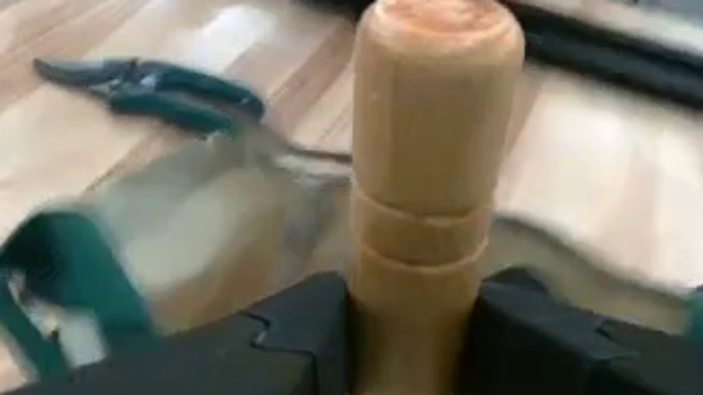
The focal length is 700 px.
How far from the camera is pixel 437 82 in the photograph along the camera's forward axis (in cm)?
7.5

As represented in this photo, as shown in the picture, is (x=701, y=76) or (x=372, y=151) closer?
(x=372, y=151)

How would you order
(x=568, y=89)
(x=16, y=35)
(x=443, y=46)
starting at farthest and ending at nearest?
(x=568, y=89), (x=16, y=35), (x=443, y=46)

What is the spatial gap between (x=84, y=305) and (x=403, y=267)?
10.5cm

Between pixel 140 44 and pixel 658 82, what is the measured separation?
15.55 inches

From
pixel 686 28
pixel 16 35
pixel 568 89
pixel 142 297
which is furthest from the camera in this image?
pixel 686 28

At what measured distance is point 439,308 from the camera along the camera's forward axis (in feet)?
0.297

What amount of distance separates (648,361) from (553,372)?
0.011 m

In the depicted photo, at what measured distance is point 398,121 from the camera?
0.079 meters

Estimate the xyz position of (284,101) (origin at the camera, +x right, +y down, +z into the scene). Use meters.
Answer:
(-0.046, -0.066, 0.474)

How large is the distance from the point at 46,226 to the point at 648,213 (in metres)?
0.380

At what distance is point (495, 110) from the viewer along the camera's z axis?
0.079 metres

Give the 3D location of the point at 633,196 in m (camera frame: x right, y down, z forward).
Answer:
(0.181, -0.001, 0.451)

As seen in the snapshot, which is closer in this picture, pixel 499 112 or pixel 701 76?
pixel 499 112

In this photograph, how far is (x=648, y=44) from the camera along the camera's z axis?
583mm

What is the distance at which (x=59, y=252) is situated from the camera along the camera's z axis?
0.162 m

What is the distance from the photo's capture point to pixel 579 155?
0.478 meters

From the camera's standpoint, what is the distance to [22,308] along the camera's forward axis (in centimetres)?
16.3

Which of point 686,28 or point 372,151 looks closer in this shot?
point 372,151

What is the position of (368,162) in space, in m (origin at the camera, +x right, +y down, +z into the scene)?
(0.002, -0.004, 0.084)

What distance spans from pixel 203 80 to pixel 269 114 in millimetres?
49

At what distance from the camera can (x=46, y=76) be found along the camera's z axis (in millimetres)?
456
